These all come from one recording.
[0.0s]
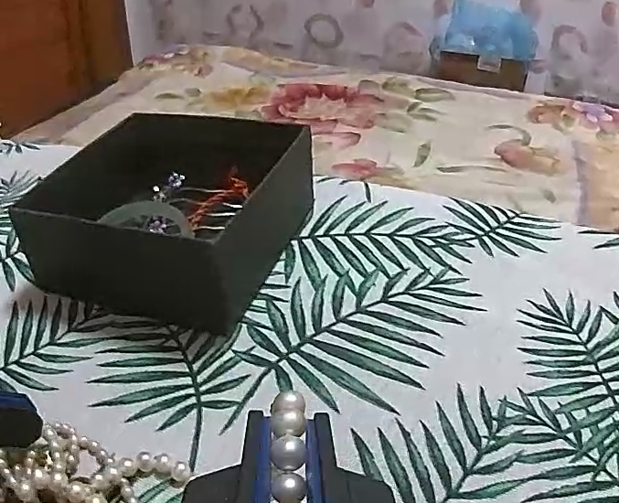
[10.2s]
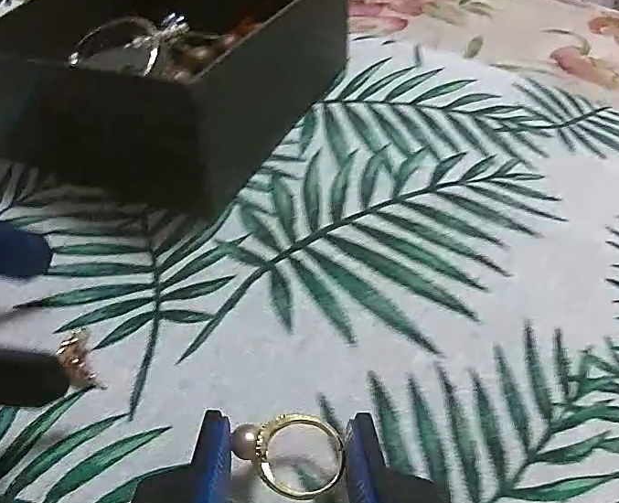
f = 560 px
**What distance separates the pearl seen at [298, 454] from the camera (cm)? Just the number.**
13.7

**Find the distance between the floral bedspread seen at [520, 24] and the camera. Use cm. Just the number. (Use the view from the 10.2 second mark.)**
100.2

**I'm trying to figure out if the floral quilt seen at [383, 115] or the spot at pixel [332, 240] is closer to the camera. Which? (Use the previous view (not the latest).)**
spot at pixel [332, 240]

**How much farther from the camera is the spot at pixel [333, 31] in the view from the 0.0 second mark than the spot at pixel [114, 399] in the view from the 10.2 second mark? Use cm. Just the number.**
194.4

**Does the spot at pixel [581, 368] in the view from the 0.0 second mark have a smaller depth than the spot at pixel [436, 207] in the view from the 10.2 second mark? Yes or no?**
No.

